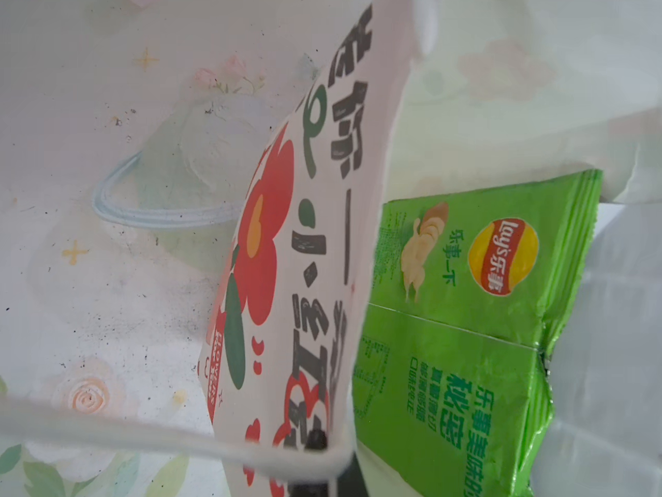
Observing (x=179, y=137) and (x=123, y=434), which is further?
(x=179, y=137)

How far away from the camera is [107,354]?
13.19 inches

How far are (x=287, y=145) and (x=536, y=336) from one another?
122mm

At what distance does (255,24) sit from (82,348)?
15.23 inches

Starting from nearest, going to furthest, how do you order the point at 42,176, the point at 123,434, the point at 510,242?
the point at 510,242, the point at 123,434, the point at 42,176

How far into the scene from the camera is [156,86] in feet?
1.315

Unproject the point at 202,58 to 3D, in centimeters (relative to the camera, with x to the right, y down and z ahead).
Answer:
(-15.2, -20.8, 41.3)

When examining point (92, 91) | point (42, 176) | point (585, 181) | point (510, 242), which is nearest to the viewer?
point (585, 181)

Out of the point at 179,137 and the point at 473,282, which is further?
the point at 179,137

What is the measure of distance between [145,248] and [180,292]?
57mm

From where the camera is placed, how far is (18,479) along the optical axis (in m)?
0.306

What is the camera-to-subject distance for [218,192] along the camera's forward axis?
379 millimetres

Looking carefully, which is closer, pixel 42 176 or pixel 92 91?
pixel 42 176

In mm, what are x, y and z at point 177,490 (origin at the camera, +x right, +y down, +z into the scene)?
(-139, 205, 315)

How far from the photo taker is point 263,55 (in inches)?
16.57

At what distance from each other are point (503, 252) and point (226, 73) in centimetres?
37.5

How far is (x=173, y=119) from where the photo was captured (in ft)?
1.291

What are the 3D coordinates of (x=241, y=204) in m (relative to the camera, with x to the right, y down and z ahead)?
(-0.096, -0.044, 0.377)

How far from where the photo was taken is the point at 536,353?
142 millimetres

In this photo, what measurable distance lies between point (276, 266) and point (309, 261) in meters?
0.024

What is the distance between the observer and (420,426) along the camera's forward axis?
18.7 cm

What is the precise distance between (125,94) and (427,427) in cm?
43.3

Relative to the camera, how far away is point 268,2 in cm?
43.8
